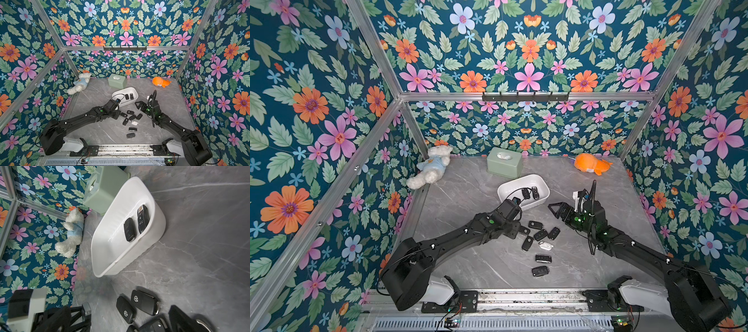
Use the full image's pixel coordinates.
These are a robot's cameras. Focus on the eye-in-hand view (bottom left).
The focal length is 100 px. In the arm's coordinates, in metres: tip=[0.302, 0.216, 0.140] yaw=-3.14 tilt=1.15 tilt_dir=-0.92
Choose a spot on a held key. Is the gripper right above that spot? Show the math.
Held key: at (86, 311)
Going straight down, the gripper lands at: (181, 304)
Error right in the image ≈ -0.152 m
Error up in the image ≈ -0.022 m
Image right, in the arm's axes = (cos(yaw), sin(yaw)) = (cos(-3.14), sin(-3.14)) = (-1.000, -0.002)
Image up, in the arm's axes = (-sin(yaw), cos(yaw)) = (0.002, -1.000)
Move = error right × image right + error up × image up = -0.152 × (-1.000, -0.002) + (-0.022) × (0.002, -1.000) = (0.152, 0.022) m
New position = tip + move = (0.302, 0.216) + (0.152, 0.022) = (0.454, 0.238) m
Distance to move = √(0.152² + 0.022²) = 0.154 m
Lined up (within 0.02 m)? 0.154 ≥ 0.02, so no
